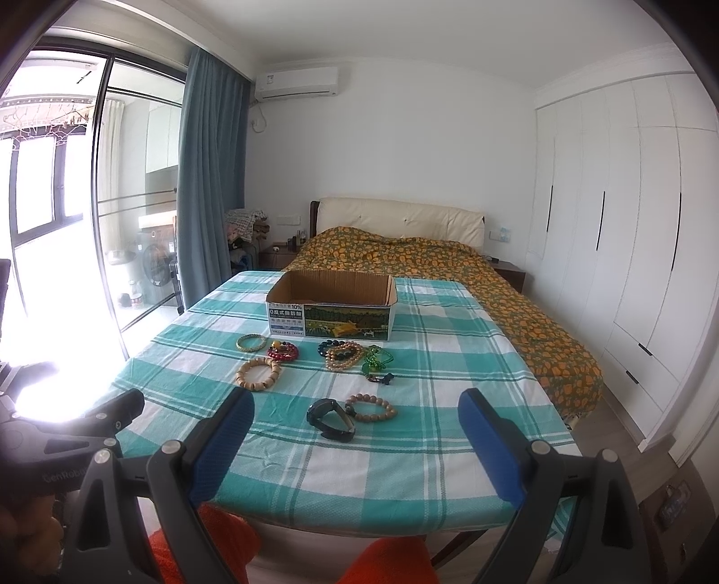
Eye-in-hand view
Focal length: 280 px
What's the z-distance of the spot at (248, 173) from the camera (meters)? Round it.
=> That's 2.58 m.
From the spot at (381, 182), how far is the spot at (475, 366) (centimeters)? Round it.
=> Around 244 cm.
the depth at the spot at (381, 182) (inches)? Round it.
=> 100 in, roughly.
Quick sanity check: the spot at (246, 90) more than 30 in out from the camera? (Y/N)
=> Y
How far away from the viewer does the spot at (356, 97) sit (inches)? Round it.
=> Its depth is about 86 in.
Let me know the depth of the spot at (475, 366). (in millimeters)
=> Estimated at 525 mm.
